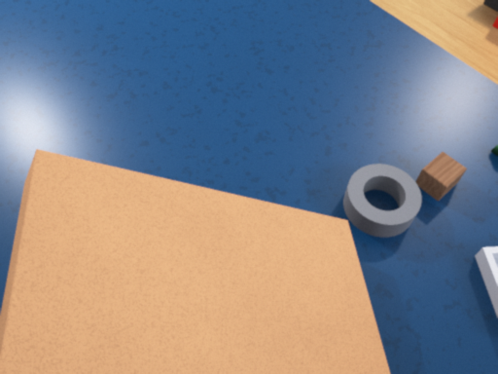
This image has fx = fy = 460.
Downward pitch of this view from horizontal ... 56 deg
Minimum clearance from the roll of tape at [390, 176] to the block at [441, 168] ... 1.2 cm
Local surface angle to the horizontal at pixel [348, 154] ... 0 deg
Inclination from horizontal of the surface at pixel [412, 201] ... 0 deg
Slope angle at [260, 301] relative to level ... 31 deg
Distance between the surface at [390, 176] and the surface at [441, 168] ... 4.1 cm
